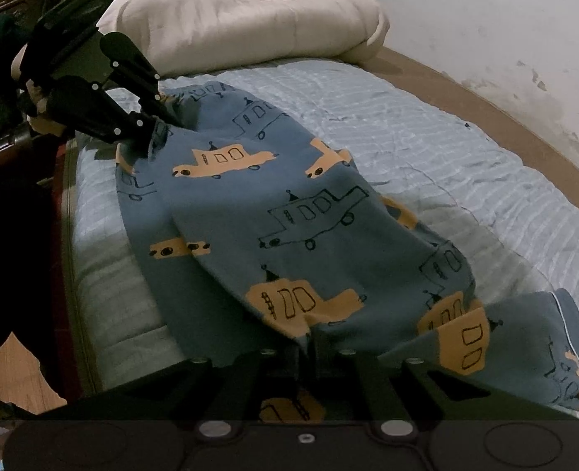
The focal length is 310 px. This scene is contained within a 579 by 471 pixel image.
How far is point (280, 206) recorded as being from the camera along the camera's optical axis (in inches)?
9.44

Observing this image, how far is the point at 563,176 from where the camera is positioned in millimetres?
668

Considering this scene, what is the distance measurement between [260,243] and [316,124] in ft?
0.845

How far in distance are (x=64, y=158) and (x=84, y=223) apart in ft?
0.913

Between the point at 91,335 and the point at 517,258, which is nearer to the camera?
the point at 91,335

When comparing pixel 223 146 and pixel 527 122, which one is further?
pixel 527 122

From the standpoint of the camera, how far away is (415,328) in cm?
16.5

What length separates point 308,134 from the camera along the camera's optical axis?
308mm

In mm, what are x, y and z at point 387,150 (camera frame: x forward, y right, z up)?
(380, 126, 114)

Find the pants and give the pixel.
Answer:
(564, 352)

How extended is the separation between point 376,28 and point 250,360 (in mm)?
1012

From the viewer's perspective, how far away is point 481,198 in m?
0.330

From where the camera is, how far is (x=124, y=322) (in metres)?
0.160

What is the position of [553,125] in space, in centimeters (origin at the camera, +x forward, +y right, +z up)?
(84.3, 104.3, 49.0)

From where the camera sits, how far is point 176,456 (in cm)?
4.2

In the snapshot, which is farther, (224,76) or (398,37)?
(398,37)

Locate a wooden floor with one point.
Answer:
(13, 364)

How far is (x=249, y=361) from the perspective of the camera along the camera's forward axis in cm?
8.7

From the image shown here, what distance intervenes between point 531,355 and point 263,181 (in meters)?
0.245
